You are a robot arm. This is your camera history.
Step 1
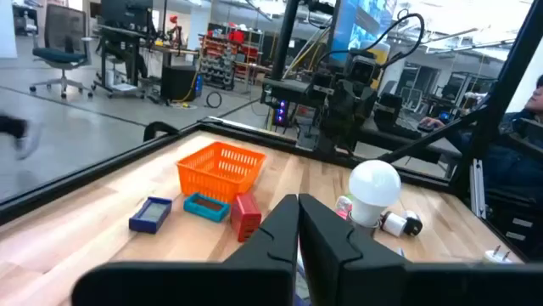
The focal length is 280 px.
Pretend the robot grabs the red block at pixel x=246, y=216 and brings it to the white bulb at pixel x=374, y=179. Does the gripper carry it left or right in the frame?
right
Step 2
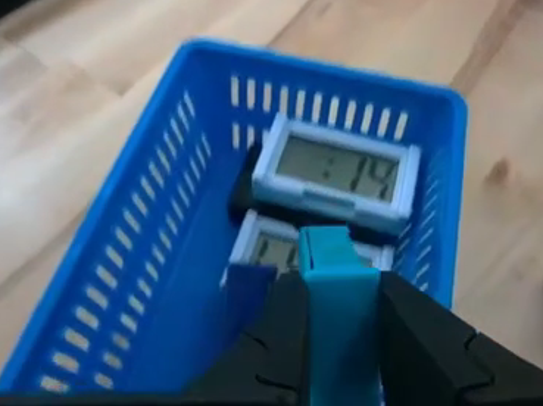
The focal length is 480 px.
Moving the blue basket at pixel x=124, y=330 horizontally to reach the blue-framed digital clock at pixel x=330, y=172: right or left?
right
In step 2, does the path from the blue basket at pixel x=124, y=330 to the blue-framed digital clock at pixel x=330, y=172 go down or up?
up
